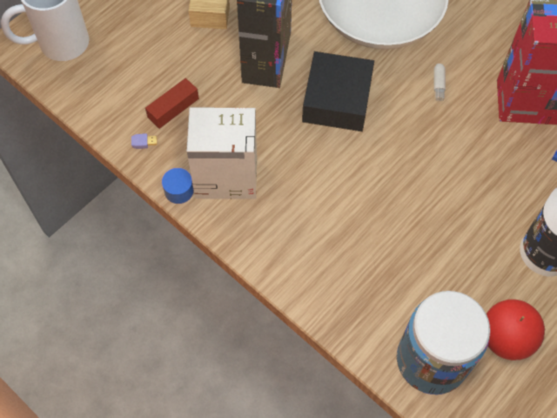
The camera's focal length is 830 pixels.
Query: Is it more than 60 cm from the camera to the box at pixel (223, 152)?
Options: Yes | No
Result: Yes
Query: The jar at pixel (443, 342) — depth?
Options: 43 cm | 84 cm | 163 cm
Result: 84 cm
Query: How far into the scene is the mug at pixel (51, 27), counting from the camera?
Options: 212 cm | 108 cm
Result: 108 cm
Query: What's farther from the viewpoint: the point at (399, 154) or the point at (55, 215)?
Options: the point at (399, 154) | the point at (55, 215)
Result: the point at (55, 215)
